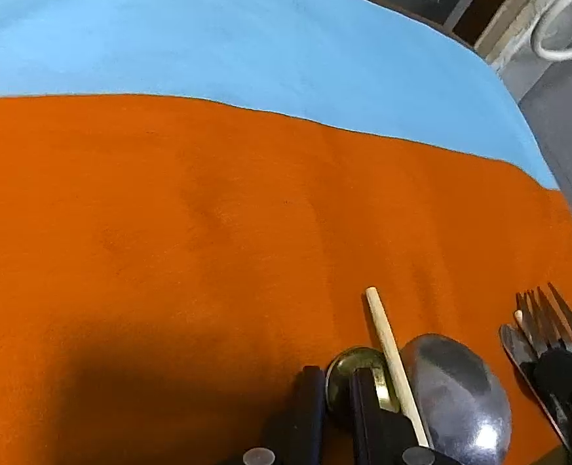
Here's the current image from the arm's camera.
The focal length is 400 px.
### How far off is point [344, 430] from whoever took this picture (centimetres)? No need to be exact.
11

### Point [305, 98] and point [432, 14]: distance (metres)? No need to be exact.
1.04

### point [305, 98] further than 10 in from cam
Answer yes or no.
no

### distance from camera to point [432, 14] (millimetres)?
969

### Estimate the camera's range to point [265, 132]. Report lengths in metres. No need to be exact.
0.16

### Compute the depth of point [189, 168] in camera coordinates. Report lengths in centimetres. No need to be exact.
14

